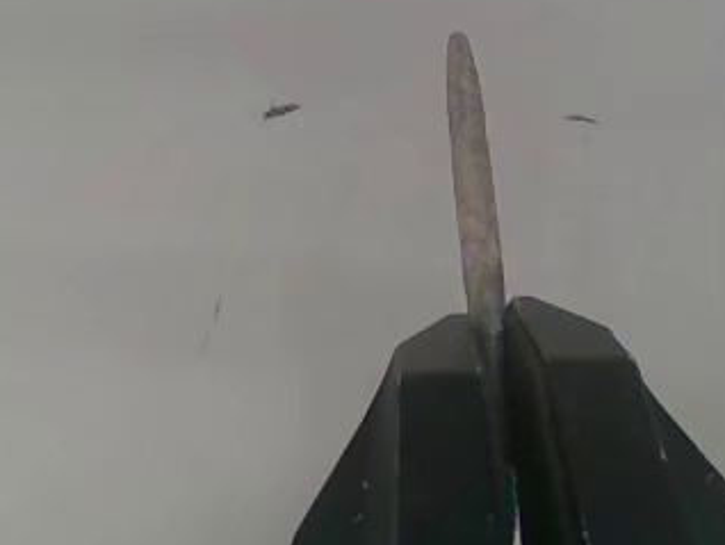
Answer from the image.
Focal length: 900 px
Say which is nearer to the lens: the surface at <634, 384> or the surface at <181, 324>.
The surface at <634, 384>.
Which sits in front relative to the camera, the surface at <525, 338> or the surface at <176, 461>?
The surface at <525, 338>.
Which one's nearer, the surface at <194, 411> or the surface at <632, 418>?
The surface at <632, 418>.
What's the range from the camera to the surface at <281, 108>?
17.6 centimeters.
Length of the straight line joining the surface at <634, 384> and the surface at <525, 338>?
1.2 centimeters.
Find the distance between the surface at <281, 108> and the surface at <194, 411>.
6.3 centimeters.
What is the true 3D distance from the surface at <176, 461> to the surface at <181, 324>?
2.4 centimeters.
